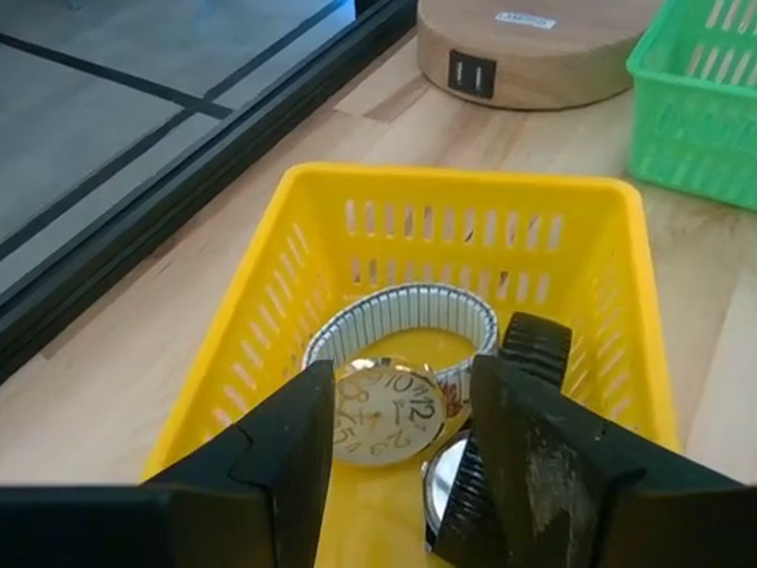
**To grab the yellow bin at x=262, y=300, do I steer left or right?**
left

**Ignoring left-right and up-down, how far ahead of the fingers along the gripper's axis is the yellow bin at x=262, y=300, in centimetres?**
4.9cm in the pointing direction.

